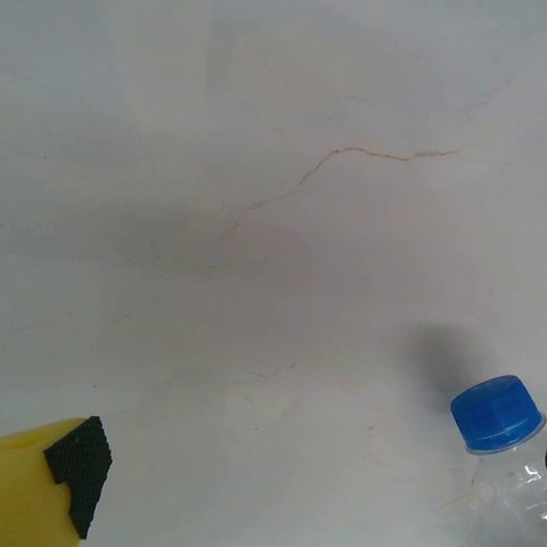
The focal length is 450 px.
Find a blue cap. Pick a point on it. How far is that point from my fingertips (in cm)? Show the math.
Where the fingertips would meet: at (324, 439), depth ≈ 9.4 cm
Blue cap: at (497, 415), depth ≈ 16.1 cm
Forward = object depth - fingertip depth = 16.1 - 9.4 = 6.7 cm
Right of the fingertips ≈ 6.4 cm
Down from the fingertips ≈ 1.7 cm
Straight-line distance = sqrt(forward^2 + right^2 + down^2) = sqrt(6.7^2 + 6.4^2 + 1.7^2) = 9.4 cm
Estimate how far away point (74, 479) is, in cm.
8.4
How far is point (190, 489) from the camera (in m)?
0.164
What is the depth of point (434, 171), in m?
0.230
